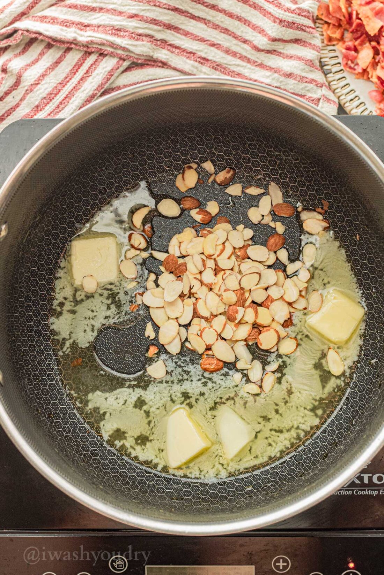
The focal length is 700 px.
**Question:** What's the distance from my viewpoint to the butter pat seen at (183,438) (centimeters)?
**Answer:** 47.1

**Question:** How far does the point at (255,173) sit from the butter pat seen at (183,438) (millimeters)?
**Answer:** 191

